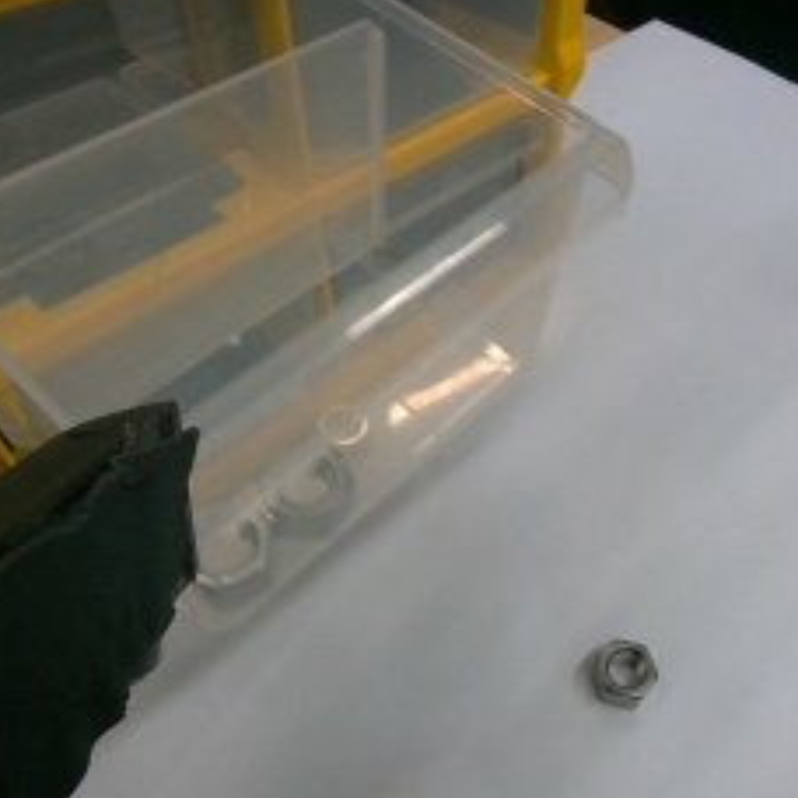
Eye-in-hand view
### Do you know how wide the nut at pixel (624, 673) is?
Around 2.2 cm.

